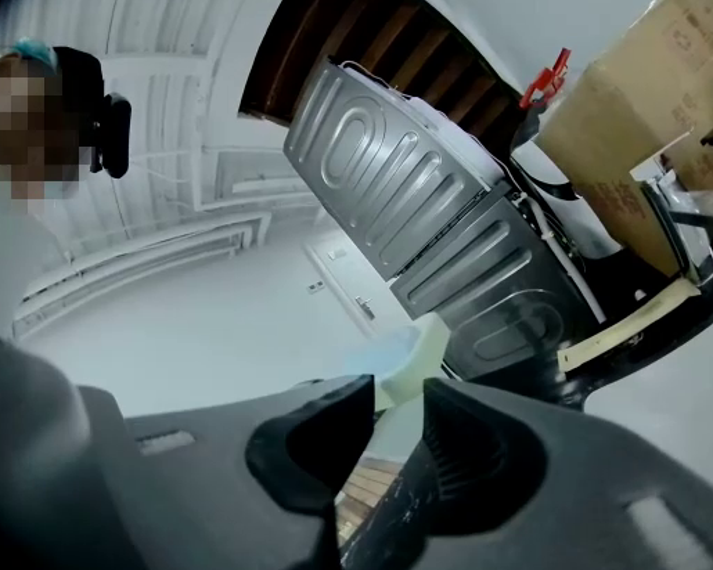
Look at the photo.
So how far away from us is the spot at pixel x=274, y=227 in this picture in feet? Around 8.6 feet.
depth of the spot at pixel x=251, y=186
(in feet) Somewhere near 5.5 feet.
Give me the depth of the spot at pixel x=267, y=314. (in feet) The camera is 6.8 feet from the spot at pixel x=267, y=314.
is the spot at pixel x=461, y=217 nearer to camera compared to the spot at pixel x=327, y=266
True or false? True
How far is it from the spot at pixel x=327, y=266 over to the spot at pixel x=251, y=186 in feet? The distance is about 4.3 feet.
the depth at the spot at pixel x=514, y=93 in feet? Approximately 3.7 feet.
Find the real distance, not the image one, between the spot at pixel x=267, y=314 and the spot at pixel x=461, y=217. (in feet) Around 6.6 feet.
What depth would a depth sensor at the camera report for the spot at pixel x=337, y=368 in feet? About 6.8 feet from the camera.
